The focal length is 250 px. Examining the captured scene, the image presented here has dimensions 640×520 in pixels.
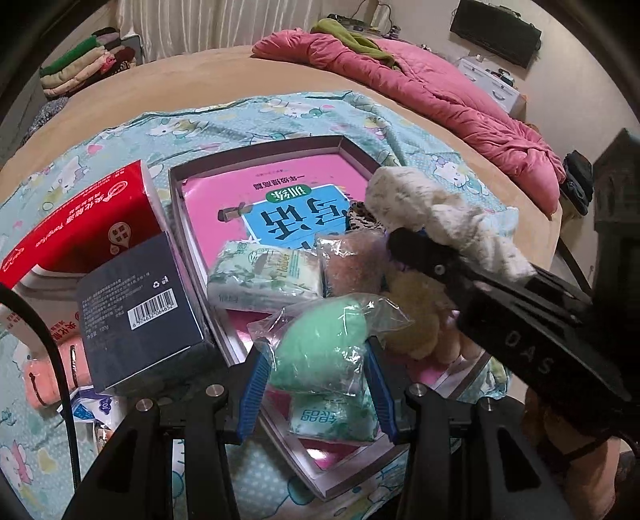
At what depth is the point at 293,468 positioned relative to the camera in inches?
4.04

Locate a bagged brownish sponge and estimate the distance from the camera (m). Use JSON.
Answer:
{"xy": [348, 264], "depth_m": 0.157}

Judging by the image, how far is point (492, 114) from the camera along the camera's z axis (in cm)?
51.9

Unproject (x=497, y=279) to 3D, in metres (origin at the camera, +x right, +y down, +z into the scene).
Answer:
(0.071, 0.000, 0.078)

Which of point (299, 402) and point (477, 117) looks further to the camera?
point (477, 117)

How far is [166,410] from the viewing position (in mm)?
65

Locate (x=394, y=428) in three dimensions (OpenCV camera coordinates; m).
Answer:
(0.024, 0.046, 0.063)

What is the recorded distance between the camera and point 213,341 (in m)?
0.125

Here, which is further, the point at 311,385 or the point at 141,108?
the point at 141,108

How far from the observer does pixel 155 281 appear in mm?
110

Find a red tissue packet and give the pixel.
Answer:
[80, 236]

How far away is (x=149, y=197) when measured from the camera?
4.63 inches

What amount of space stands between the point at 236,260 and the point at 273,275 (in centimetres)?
2.9

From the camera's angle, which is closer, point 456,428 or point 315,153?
point 456,428

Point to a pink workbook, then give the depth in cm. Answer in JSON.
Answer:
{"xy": [280, 192], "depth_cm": 24.3}

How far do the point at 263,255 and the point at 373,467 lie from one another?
154mm

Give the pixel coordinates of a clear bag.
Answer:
(320, 348)

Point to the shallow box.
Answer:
(188, 224)

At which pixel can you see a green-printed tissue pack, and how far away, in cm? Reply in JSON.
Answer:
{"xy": [332, 420], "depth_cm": 11.5}

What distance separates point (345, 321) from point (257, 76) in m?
0.747

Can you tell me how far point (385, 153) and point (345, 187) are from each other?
9.8 centimetres

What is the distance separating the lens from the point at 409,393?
0.242 feet

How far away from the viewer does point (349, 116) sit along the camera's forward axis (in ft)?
1.345
